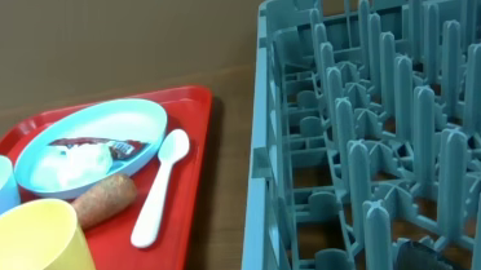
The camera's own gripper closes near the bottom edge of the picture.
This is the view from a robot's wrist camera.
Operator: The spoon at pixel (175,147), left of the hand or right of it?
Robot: left
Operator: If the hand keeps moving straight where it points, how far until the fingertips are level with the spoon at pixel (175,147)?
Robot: I'd say 31.7 centimetres.
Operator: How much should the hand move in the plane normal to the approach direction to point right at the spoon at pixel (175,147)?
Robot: It's 2.3 centimetres left and 15.4 centimetres down in the gripper's frame.
